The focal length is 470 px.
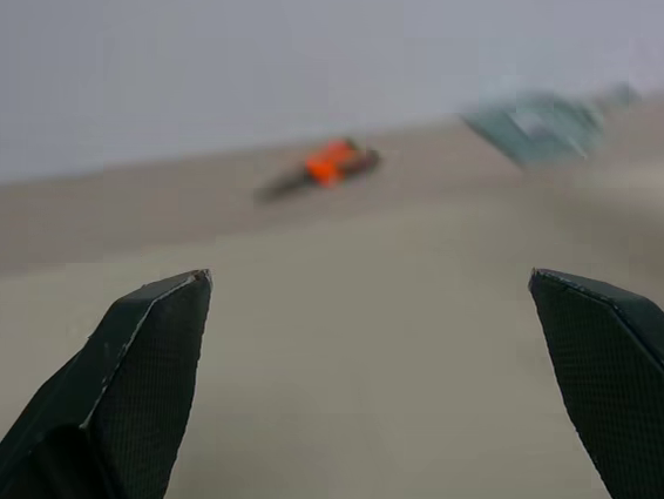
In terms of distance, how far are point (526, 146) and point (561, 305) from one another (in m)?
0.561

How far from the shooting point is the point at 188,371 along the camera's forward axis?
87 millimetres

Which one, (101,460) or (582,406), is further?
(582,406)

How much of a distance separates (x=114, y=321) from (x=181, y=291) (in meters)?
0.017

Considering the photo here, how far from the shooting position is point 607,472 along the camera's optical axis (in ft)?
0.245

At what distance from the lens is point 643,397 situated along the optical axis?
6.6 cm

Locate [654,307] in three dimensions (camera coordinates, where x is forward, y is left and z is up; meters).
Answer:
(0.074, -0.051, -0.009)

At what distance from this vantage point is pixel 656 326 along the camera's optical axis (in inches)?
2.73

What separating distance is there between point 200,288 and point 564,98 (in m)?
0.710

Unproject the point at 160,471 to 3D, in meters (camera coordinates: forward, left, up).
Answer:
(0.072, 0.027, -0.035)

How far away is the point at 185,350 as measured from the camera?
8.6cm

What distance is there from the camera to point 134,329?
0.068 metres

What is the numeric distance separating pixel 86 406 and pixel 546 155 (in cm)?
61.0

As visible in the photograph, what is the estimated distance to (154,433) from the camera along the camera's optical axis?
0.231ft

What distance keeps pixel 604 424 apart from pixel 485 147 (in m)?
0.594

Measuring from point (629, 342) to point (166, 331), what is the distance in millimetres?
73

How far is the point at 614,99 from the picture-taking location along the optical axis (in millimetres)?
688

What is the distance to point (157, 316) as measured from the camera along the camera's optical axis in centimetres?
7.5

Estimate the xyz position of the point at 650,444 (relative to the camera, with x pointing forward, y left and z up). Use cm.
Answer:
(6.5, -4.5, -2.8)
